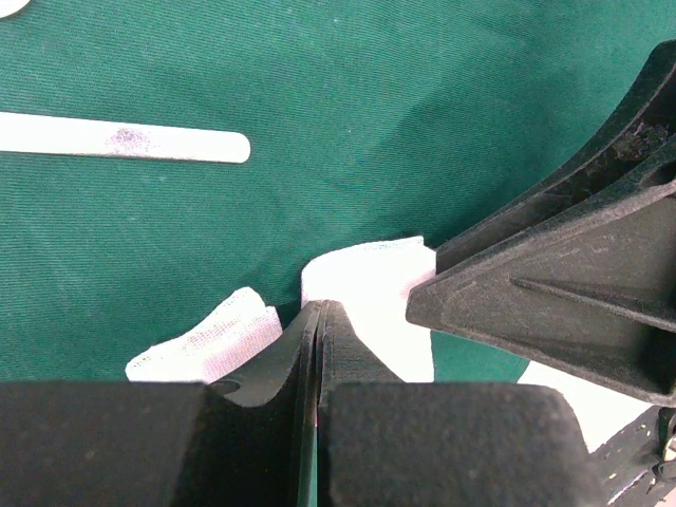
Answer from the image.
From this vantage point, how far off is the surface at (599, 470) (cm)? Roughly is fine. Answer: 31 cm.
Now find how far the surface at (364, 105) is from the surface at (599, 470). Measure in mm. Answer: 332 mm.
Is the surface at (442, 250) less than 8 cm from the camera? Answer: No.
